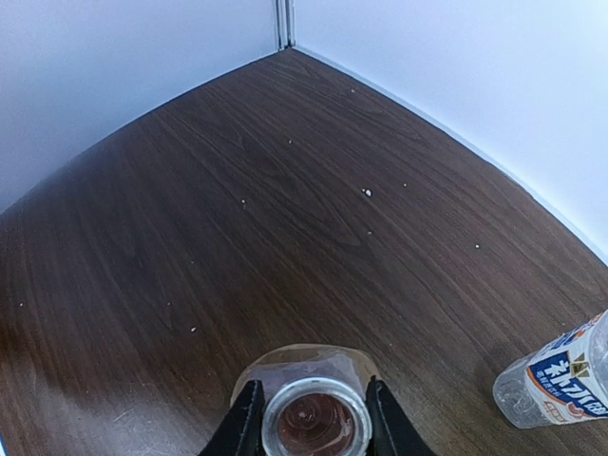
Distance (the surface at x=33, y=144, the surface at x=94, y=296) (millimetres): 313
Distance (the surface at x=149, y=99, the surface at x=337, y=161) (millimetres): 367
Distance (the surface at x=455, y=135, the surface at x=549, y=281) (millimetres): 245
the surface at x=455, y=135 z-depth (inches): 16.8
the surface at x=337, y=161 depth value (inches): 15.4
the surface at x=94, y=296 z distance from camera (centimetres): 28.9
